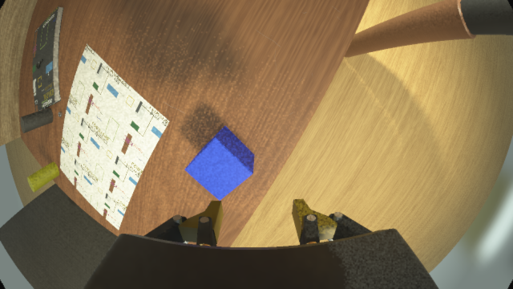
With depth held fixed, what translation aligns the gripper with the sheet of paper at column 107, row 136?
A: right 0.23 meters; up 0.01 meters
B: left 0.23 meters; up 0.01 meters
B
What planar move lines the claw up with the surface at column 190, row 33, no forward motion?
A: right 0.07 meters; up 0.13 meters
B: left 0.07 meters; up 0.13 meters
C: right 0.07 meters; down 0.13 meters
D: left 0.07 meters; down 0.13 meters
B
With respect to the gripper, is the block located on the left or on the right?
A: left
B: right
A
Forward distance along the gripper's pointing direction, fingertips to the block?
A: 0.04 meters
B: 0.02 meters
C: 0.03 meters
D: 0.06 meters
D
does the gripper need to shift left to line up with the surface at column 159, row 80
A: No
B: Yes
B
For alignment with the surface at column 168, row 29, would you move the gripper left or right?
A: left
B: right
A
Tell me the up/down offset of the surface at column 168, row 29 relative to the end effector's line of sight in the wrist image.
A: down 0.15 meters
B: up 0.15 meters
B
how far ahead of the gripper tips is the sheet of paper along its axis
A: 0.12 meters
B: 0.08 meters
A
